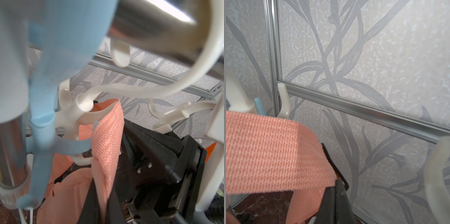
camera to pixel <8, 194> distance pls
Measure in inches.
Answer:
Its depth is about 3.7in.
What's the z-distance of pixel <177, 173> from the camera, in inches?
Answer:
Depth: 4.9in.
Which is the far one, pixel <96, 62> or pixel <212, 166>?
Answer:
Looks like pixel <96, 62>.
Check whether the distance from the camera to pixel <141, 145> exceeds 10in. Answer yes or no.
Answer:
no
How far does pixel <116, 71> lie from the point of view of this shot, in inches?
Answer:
18.8in or so.
